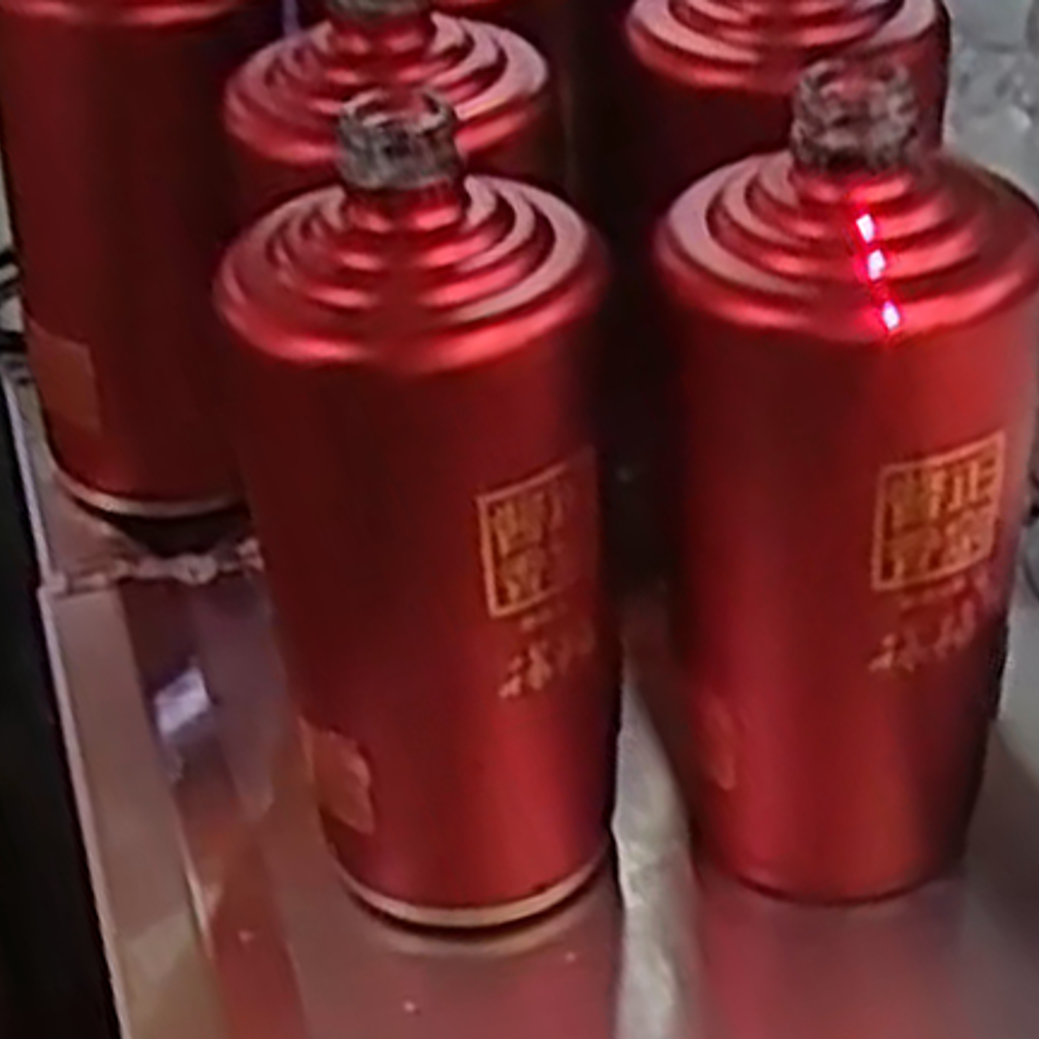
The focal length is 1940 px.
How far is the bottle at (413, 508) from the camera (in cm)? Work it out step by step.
Opposite edges: (408, 91), (435, 930)
Actual span ≈ 19.9 cm
Apparent span = √((435 - 408)² + (930 - 91)²) = 839 px
Distance from the camera = focal length · actual span / apparent span = 1940 · 19.9 / 839 = 46.0 cm
